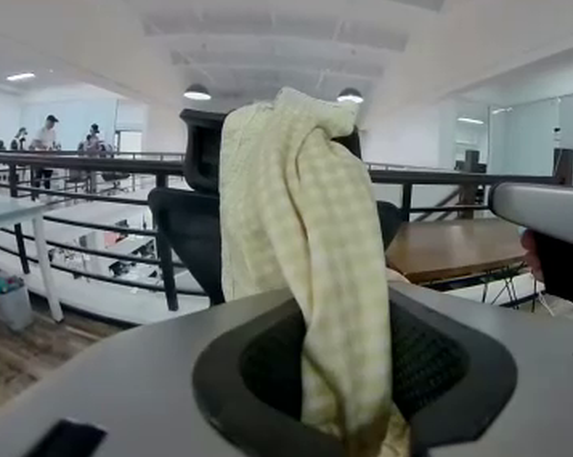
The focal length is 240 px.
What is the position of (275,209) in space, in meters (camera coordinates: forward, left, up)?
(0.106, 0.005, 0.008)

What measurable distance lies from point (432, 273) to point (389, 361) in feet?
2.411

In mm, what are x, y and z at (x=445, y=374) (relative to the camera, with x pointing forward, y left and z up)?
(68, -49, -52)

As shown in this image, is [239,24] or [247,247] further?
[239,24]

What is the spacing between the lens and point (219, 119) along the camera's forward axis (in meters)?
0.356

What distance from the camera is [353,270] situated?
0.325 feet

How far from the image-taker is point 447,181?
1.298 m

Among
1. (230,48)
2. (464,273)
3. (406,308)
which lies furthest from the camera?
(230,48)

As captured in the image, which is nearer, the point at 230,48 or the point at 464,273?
the point at 464,273

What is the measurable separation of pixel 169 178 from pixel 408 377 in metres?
1.496

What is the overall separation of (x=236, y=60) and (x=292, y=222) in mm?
5793

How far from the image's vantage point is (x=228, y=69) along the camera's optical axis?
4.823 meters

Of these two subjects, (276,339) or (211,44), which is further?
(211,44)

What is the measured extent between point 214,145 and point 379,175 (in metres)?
1.124

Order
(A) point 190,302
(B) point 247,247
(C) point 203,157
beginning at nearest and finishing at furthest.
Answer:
1. (B) point 247,247
2. (C) point 203,157
3. (A) point 190,302

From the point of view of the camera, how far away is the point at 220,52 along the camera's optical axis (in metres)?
4.272

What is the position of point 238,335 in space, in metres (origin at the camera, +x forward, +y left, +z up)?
(0.082, 0.016, -0.035)

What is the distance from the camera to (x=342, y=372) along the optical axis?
0.325ft

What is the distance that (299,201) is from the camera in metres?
0.102

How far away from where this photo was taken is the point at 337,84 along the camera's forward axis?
4.958 m

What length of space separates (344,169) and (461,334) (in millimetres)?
75

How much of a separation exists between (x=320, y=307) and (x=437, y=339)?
0.045 meters

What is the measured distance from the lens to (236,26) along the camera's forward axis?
3.481 m
